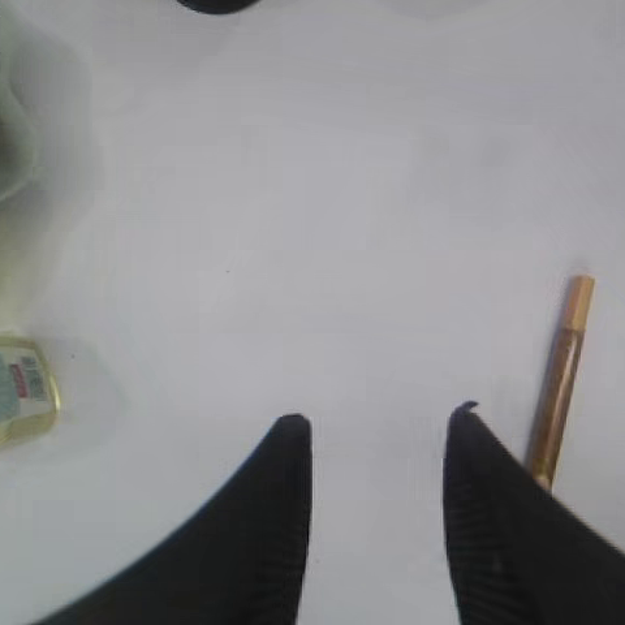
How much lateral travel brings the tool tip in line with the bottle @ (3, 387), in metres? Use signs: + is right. -0.180
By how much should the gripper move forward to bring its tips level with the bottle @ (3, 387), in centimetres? 17.5
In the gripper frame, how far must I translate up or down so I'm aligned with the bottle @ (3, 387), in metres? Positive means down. 0.083
